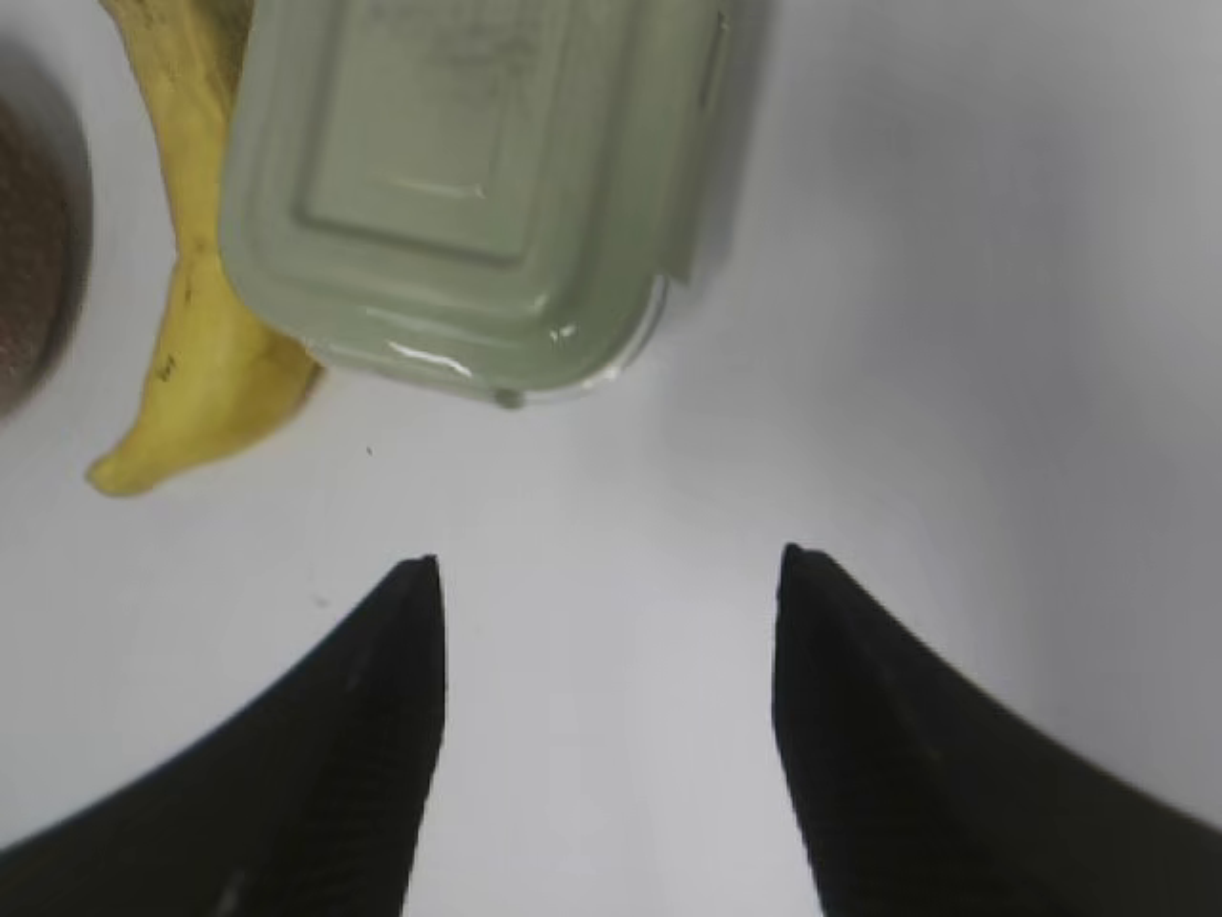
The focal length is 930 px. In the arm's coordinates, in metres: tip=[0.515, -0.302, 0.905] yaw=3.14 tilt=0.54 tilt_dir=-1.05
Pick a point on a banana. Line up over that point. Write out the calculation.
Banana: pixel (193, 325)
Spot straight below the gripper: (732, 539)
Offset right in the picture ~ -0.131 m
Offset up in the picture ~ 0.055 m
Picture right, in the arm's axes = (cos(yaw), sin(yaw)) = (cos(3.14), sin(3.14)) = (-1.000, 0.002)
Picture up, in the arm's axes = (-sin(yaw), cos(yaw)) = (-0.002, -1.000)
Move = offset right * picture right + offset up * picture up = -0.131 * (-1.000, 0.002) + 0.055 * (-0.002, -1.000) = (0.131, -0.055) m
Target = tip + move = (0.515, -0.302) + (0.131, -0.055) = (0.646, -0.357) m
Distance to move = sqrt(0.131**2 + (-0.055)**2) = 0.142 m
Lined up before moving (within 0.02 m)? 0.142 >= 0.02, so no
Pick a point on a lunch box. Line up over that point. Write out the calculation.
Lunch box: pixel (480, 172)
Spot straight below the gripper: (732, 539)
Offset right in the picture ~ -0.043 m
Offset up in the picture ~ 0.079 m
Picture right, in the arm's axes = (cos(yaw), sin(yaw)) = (cos(3.14), sin(3.14)) = (-1.000, 0.002)
Picture up, in the arm's axes = (-sin(yaw), cos(yaw)) = (-0.002, -1.000)
Move = offset right * picture right + offset up * picture up = -0.043 * (-1.000, 0.002) + 0.079 * (-0.002, -1.000) = (0.043, -0.079) m
Target = tip + move = (0.515, -0.302) + (0.043, -0.079) = (0.558, -0.381) m
Distance to move = sqrt(0.043**2 + (-0.079)**2) = 0.090 m
Lined up before moving (within 0.02 m)? 0.090 >= 0.02, so no
